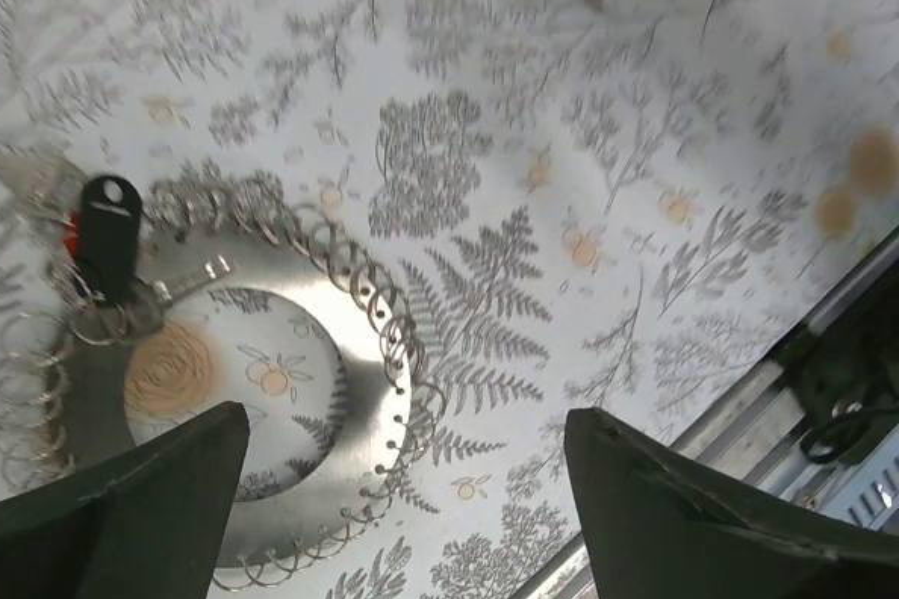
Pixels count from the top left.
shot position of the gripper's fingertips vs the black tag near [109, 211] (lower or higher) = lower
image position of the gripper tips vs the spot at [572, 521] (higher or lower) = higher
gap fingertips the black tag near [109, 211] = 0.136 meters
